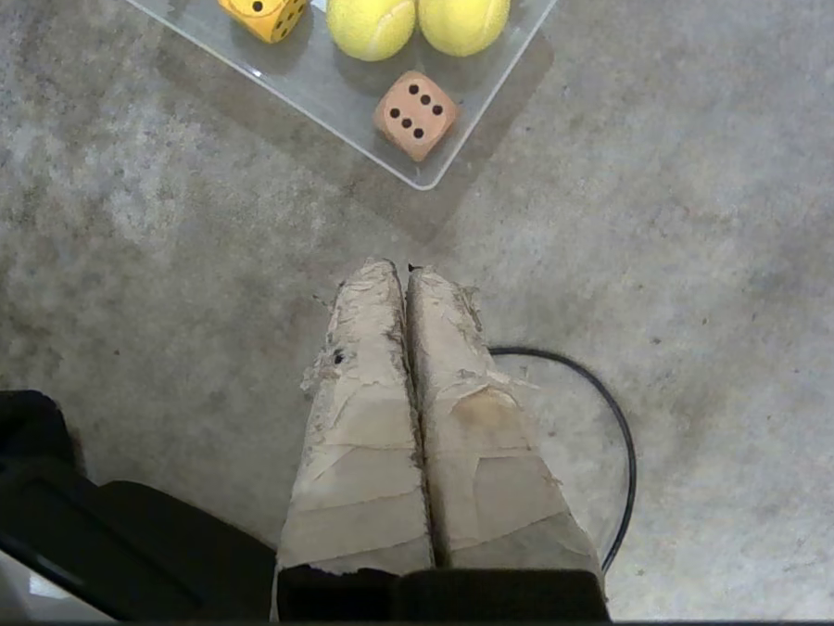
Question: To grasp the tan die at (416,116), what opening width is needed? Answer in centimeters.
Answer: 5.1cm

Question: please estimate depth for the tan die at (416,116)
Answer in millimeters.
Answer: 426mm

